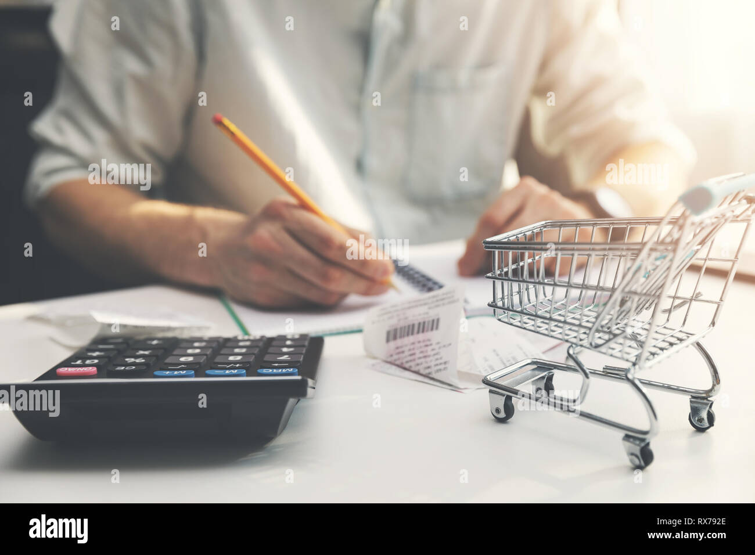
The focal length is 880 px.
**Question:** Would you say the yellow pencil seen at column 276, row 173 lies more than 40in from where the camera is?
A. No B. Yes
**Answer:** A

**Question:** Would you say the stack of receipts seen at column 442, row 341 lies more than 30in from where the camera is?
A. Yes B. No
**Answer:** B

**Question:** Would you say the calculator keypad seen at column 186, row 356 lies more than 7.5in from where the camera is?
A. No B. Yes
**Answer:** B

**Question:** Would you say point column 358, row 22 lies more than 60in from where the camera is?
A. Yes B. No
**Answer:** B

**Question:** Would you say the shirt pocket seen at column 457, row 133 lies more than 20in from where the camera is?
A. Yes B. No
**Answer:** A

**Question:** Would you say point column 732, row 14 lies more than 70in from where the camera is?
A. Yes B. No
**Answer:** B

